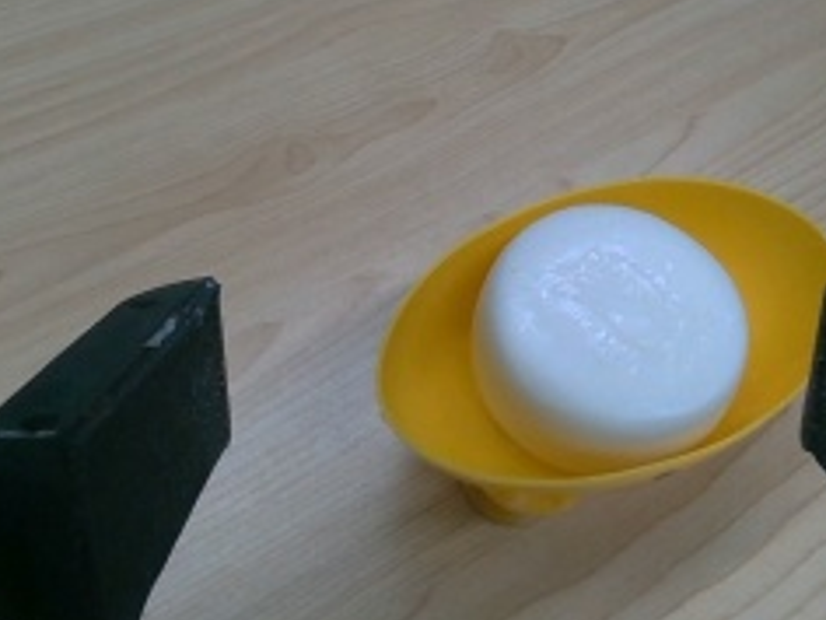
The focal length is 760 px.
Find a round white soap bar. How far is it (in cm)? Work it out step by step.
Location: (607, 331)
Endpoints: (486, 281), (727, 401)
Size in pixels = √((727 − 486)² + (401 − 281)²) = 269 px
Actual size ≈ 6.1 cm
Distance = focal length × actual size ÷ size in pixels = 760 × 6.1 ÷ 269 = 17.2 cm
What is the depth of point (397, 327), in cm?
18.8
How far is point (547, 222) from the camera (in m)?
0.191
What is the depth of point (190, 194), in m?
0.265
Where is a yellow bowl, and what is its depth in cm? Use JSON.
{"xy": [768, 243], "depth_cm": 21.0}
